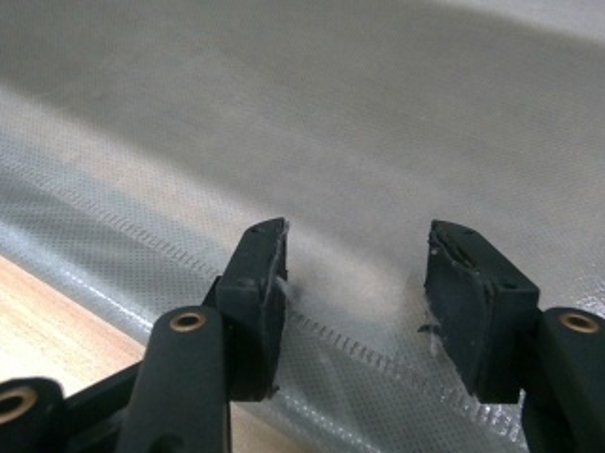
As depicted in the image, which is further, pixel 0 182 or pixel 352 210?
pixel 0 182

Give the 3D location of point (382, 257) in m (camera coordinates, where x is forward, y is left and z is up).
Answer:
(0.100, -0.020, -0.008)

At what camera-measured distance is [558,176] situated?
0.375ft

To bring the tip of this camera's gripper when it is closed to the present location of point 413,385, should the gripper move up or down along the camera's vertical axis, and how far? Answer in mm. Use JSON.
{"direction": "down", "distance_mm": 24}

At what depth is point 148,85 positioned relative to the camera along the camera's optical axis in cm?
16.6

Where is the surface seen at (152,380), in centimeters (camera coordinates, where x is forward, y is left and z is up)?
(5.4, 2.0, -2.0)

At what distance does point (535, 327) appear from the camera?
6.4 cm

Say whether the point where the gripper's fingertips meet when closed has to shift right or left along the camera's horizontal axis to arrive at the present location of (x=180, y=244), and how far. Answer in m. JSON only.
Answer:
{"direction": "left", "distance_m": 0.050}

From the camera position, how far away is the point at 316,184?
0.386ft

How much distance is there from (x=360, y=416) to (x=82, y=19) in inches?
8.35

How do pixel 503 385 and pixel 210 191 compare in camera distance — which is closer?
pixel 503 385

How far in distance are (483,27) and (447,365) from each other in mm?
152

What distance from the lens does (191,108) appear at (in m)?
0.157

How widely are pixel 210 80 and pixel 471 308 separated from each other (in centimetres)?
13.7

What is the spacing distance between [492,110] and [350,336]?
0.343 ft

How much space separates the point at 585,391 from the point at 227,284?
5.2 centimetres

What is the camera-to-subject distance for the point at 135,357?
0.342 ft

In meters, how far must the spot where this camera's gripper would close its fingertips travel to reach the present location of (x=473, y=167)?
0.045

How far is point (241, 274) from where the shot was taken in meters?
0.071

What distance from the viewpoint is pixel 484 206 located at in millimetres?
106

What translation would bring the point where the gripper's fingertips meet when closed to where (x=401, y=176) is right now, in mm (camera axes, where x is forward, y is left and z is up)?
(5, -15, 23)

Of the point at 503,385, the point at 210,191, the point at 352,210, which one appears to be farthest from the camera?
the point at 210,191

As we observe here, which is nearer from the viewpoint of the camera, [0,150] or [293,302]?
[293,302]

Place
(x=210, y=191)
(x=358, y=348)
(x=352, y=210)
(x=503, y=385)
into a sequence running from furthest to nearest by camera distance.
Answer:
(x=210, y=191) → (x=352, y=210) → (x=358, y=348) → (x=503, y=385)

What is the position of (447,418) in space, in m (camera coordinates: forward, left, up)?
(0.079, -0.029, -0.038)

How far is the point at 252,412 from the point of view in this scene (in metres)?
0.084
